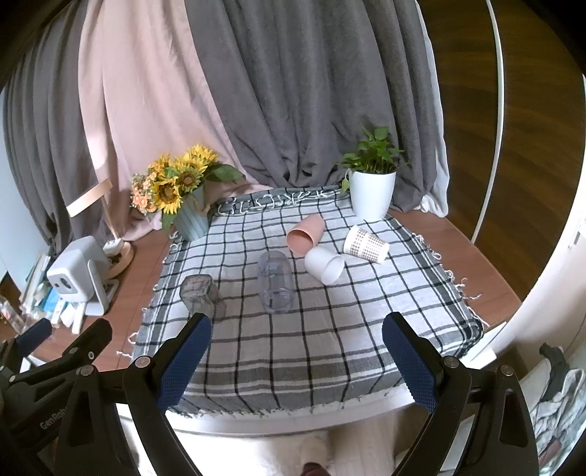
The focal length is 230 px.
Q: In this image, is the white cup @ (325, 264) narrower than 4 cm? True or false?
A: false
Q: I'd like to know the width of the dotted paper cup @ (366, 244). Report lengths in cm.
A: Looks like 6.1 cm.
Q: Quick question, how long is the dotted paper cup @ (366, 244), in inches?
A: I make the dotted paper cup @ (366, 244) about 3.9 in.
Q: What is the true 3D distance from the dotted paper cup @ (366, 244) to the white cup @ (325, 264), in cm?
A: Looks like 11.6 cm.
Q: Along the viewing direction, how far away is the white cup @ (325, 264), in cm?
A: Around 42.9 cm.
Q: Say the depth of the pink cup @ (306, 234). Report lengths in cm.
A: Around 55.6 cm.
